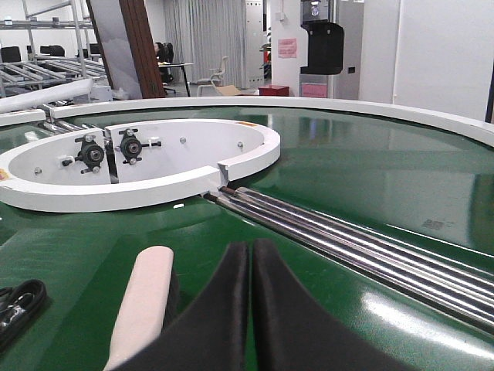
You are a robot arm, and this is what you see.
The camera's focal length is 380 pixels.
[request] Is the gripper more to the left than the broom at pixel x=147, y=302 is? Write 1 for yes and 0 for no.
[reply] 0
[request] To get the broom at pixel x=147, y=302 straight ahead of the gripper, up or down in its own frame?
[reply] down
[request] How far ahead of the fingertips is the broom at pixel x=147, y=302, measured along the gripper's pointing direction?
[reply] ~156 mm
